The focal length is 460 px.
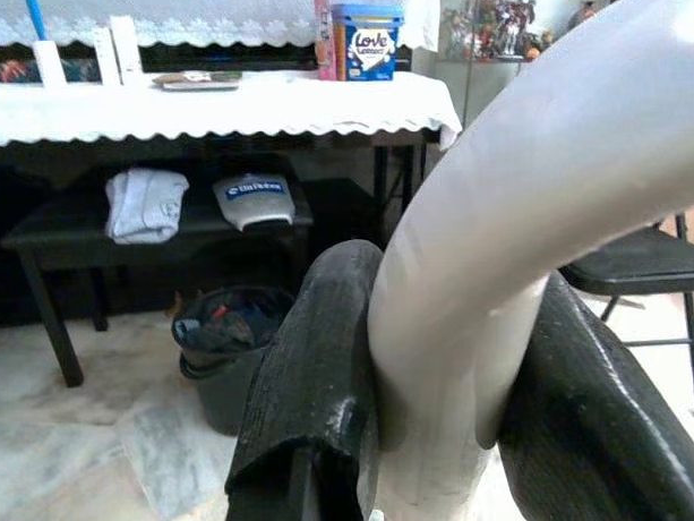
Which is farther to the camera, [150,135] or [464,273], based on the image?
[150,135]

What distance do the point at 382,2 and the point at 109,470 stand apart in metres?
1.28

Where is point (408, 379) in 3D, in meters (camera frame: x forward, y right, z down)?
(0.062, 0.008, 0.016)

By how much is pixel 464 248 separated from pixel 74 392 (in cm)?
133.7

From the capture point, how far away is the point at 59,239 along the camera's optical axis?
97.4 cm

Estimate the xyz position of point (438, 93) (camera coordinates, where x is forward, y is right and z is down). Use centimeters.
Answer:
(107.8, 22.0, -40.0)

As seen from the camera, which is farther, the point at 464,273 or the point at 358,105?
the point at 358,105

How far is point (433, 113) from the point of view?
3.581ft

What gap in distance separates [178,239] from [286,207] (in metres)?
0.25

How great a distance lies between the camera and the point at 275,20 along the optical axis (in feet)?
3.81

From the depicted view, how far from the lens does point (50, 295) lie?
1.06 m

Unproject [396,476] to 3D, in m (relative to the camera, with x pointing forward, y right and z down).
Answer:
(0.080, 0.009, 0.038)

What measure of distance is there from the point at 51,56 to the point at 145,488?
92.2cm

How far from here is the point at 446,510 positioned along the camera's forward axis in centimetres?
8.6

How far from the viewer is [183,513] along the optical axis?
87.9cm

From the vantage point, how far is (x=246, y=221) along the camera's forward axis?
39.51 inches

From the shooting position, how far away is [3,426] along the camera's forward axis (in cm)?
105.2

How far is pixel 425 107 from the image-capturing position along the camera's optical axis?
3.556ft

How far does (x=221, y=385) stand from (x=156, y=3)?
0.92 metres

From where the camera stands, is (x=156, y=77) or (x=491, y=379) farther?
(x=156, y=77)

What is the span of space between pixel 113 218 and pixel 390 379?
1.05m
